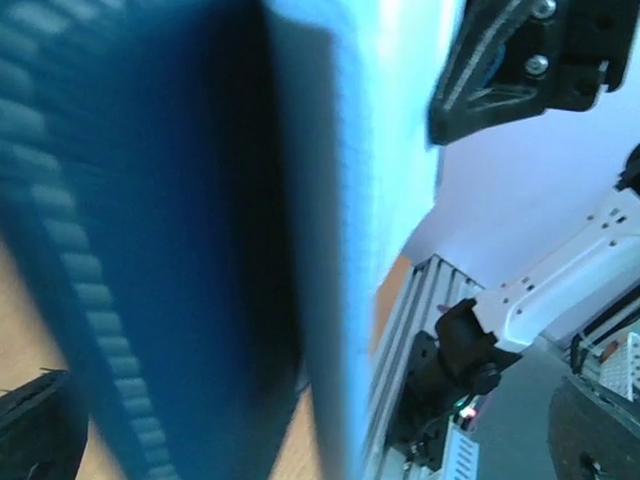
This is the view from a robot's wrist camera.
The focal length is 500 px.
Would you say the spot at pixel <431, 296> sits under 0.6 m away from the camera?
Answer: no
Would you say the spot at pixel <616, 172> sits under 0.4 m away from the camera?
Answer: no
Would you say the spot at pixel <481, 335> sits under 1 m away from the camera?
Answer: yes
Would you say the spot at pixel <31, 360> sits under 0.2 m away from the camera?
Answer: no
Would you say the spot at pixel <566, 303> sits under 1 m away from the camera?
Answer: yes
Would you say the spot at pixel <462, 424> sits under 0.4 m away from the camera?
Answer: no
